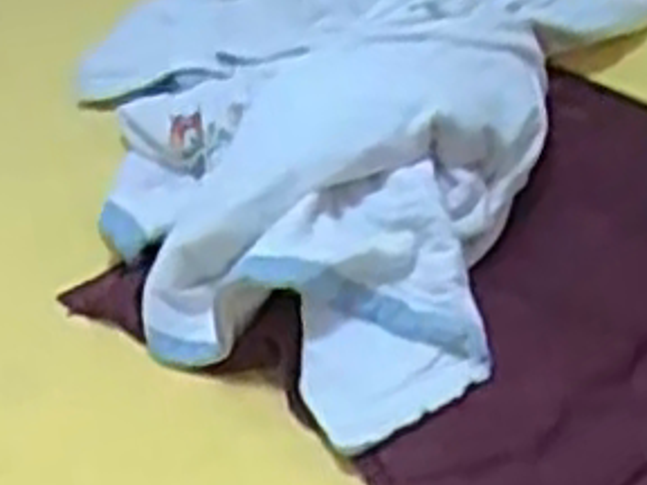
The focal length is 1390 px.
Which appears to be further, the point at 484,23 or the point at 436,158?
the point at 484,23

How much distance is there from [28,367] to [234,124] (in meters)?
0.343

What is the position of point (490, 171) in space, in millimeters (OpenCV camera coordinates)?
(172, -73, 1432)

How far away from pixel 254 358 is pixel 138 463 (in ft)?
0.506

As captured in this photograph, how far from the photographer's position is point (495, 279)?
4.634ft

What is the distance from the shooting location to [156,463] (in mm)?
1356

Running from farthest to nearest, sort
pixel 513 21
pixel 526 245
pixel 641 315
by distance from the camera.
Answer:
1. pixel 513 21
2. pixel 526 245
3. pixel 641 315

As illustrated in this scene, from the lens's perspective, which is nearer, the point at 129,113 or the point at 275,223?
the point at 275,223

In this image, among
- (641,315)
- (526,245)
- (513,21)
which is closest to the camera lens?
(641,315)

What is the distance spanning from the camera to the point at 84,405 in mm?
1438

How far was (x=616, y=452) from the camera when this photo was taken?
117.1cm

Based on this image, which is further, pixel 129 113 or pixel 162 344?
pixel 129 113

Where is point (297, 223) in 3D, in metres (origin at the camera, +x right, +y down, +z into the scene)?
(-0.024, -0.018, 1.322)

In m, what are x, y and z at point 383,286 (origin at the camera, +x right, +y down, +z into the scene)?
(0.056, 0.041, 1.316)

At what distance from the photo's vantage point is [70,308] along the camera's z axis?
4.850ft

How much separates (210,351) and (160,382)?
0.210ft

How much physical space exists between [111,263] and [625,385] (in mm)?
573

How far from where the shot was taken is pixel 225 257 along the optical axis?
4.427ft

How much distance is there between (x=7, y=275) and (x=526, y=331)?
595 millimetres

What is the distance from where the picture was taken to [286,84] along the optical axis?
1.520 m

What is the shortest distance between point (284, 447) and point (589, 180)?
460 mm

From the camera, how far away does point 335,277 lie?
129.8cm

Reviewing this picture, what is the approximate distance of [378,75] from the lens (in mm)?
1495
